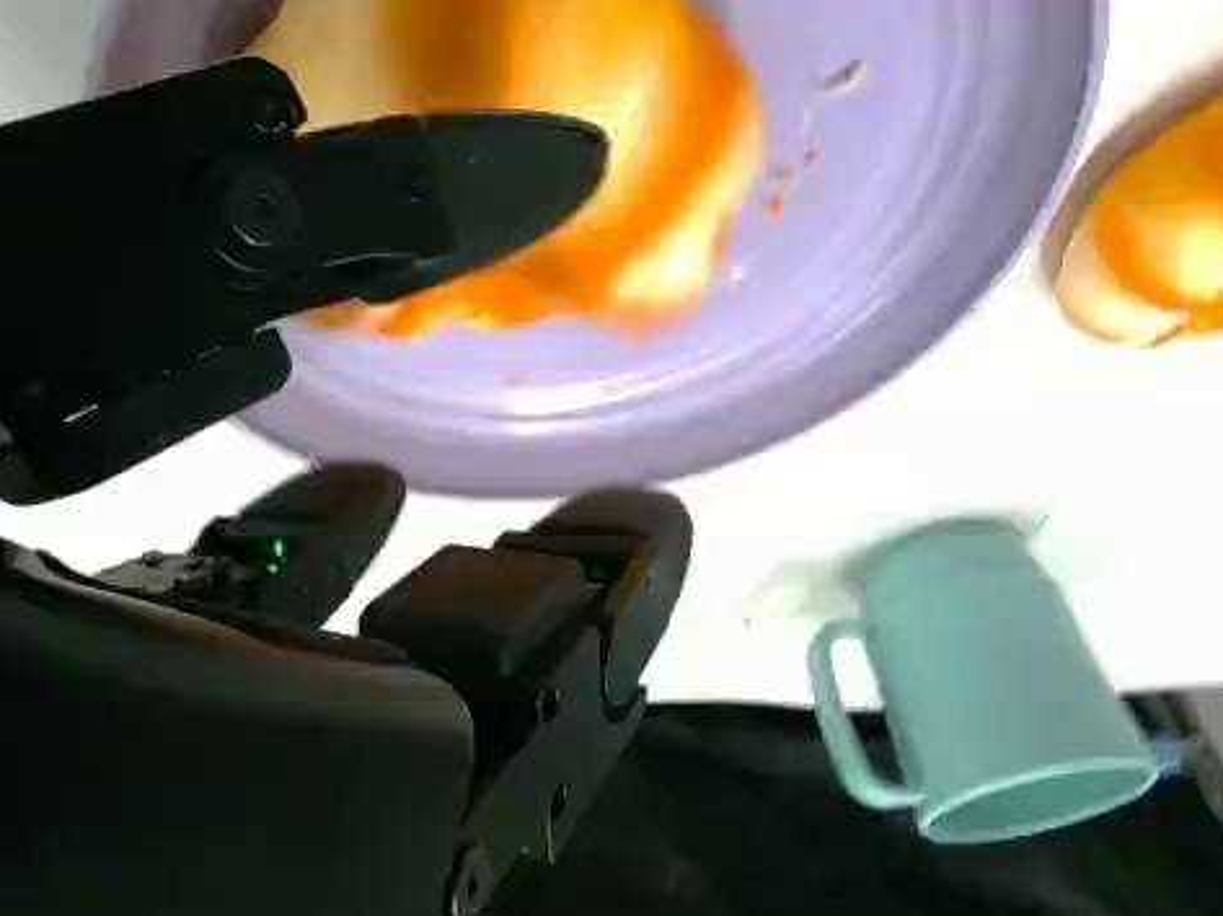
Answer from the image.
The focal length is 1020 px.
How much jaw opening does the teal mug require? Give it in m. Use a full sentence.

To fit around the teal mug, the fingers should spread 0.097 m.

the depth at the teal mug? Give it in m. Use a full sentence.

As far as I can tell, the teal mug is 0.323 m from the camera.

